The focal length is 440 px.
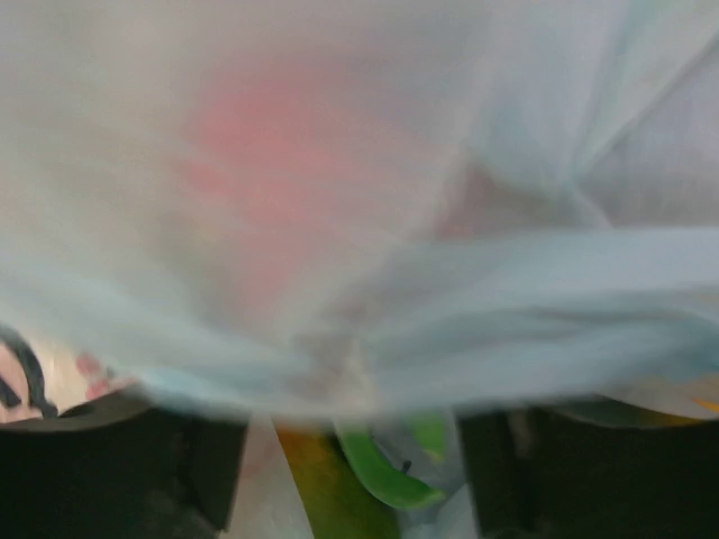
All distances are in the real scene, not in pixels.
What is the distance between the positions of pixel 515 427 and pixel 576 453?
24 millimetres

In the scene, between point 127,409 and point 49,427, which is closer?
point 49,427

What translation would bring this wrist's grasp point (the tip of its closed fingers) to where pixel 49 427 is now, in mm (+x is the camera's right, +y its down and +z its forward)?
(-37, -1, -94)

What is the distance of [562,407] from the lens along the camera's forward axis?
0.253 ft

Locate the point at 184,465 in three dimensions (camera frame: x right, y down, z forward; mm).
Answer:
(-34, 38, 85)

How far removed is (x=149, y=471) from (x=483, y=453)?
7.4 cm

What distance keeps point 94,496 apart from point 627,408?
86 millimetres

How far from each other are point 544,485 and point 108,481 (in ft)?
0.220

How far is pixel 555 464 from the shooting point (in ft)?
0.224

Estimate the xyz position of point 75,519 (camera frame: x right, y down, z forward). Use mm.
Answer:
(-37, 33, 57)

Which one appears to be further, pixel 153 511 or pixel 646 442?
pixel 153 511

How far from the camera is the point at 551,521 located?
0.073 metres

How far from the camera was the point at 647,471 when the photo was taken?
0.051m

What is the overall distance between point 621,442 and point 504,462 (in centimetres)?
4.5

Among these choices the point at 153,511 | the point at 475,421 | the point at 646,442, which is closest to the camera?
the point at 646,442

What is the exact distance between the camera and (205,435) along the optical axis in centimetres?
9.6

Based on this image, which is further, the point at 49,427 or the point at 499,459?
the point at 499,459

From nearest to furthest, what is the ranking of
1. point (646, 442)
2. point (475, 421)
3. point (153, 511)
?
point (646, 442) → point (153, 511) → point (475, 421)

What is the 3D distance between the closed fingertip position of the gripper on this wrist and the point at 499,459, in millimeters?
67

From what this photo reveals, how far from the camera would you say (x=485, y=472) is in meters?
0.104

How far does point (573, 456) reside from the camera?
62mm

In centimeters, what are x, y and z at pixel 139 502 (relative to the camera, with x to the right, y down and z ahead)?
(-3.4, 3.7, 6.9)

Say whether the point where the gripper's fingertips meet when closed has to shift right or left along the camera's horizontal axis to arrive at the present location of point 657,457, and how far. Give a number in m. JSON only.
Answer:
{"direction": "right", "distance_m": 0.035}

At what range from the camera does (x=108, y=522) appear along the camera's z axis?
6.4 cm

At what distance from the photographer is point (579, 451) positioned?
61 mm
